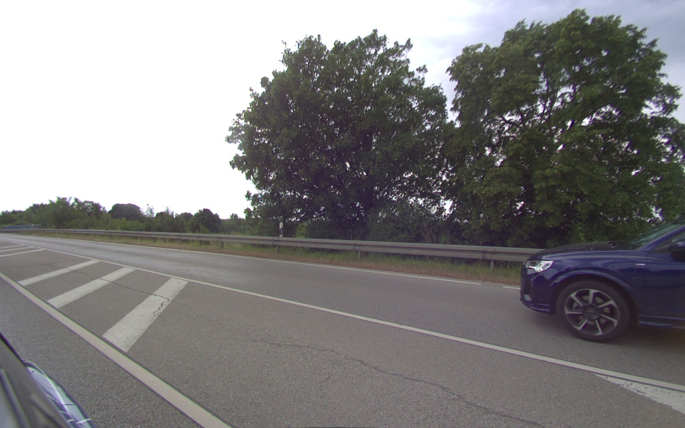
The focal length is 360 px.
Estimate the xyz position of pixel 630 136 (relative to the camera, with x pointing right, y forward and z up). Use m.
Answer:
(9.31, 11.31, 2.36)

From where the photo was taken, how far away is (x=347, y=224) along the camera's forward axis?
633 inches

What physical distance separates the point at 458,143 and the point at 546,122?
3099 mm

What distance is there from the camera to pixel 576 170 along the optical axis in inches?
406

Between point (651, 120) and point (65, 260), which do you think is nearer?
point (651, 120)

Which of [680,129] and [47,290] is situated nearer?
[47,290]

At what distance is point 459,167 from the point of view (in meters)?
13.8

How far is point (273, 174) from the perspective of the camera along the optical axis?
17069 mm

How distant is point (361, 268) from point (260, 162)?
7.68 metres

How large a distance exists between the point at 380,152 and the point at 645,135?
9084 mm

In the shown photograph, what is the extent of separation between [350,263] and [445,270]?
2.96 meters

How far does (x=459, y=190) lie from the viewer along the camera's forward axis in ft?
50.3

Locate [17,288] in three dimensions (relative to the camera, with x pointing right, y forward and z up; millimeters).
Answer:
(-7072, 7865, -1628)

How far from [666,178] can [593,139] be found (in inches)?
170

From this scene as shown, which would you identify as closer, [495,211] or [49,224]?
[495,211]

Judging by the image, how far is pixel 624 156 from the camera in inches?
472

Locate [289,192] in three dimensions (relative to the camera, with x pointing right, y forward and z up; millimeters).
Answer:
(-2190, 16407, 921)

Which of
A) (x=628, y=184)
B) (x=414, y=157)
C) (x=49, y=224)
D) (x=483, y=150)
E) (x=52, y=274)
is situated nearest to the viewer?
(x=52, y=274)

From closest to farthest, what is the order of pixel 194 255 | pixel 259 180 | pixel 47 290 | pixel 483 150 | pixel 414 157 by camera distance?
pixel 47 290 < pixel 483 150 < pixel 194 255 < pixel 414 157 < pixel 259 180

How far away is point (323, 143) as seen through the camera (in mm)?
14854

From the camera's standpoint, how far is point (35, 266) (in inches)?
468

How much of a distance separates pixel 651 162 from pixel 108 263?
17.6 metres

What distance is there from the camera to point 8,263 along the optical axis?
1307 cm
